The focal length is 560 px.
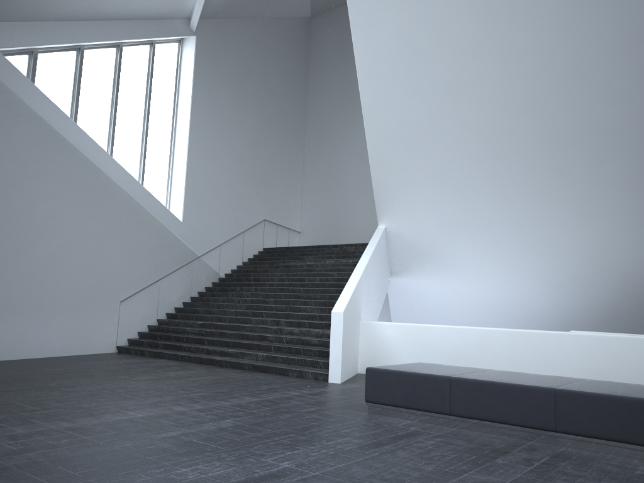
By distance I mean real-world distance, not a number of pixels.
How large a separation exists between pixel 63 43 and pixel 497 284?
11995 millimetres

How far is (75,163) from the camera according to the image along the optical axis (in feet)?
42.1

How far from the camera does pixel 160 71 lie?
16665 millimetres

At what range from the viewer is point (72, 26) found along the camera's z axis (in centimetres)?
1275

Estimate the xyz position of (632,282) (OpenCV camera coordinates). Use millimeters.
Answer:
(6608, 877, 11874)

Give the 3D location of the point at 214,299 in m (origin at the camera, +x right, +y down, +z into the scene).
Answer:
(-3.16, 1.68, 16.32)

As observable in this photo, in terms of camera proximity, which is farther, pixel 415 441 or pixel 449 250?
pixel 449 250

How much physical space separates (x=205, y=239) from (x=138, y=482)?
1415cm

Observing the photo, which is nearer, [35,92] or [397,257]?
[35,92]

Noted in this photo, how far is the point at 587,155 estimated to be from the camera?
33.9 ft

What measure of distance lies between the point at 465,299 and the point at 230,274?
7.67m

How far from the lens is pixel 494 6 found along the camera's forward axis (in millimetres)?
9391

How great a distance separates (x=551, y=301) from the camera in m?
13.8

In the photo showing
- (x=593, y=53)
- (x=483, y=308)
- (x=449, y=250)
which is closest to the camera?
(x=593, y=53)

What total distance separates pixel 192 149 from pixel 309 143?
28.5ft

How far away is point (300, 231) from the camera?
2459 cm

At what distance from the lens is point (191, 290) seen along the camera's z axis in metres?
17.0

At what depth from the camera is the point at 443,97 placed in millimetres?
11361

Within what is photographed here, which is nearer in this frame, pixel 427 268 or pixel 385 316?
pixel 427 268

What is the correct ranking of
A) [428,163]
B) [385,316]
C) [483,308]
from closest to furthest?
[428,163]
[483,308]
[385,316]

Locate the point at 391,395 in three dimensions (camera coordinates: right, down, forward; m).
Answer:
(0.85, 1.89, 6.85)

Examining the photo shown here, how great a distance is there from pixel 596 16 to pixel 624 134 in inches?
85.6

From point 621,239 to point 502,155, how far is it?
115 inches
